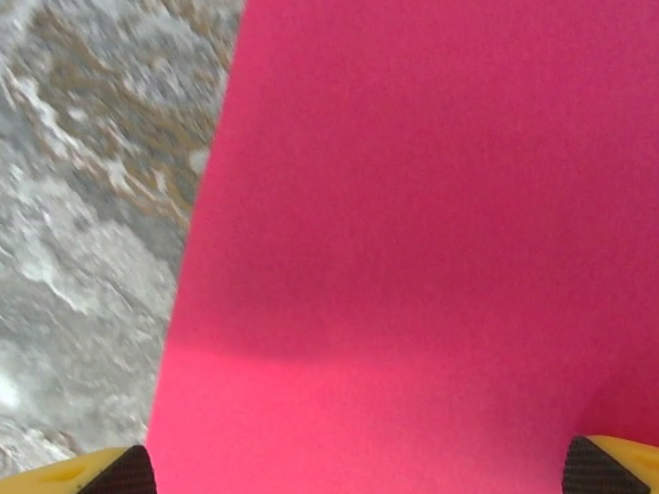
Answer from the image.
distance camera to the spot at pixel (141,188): 0.122 metres.
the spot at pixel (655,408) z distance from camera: 0.086 metres.
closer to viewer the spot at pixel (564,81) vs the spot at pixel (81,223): The spot at pixel (564,81).
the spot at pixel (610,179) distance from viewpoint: 0.088 metres.
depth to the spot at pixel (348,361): 0.107 metres.
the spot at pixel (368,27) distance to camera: 0.098 metres.
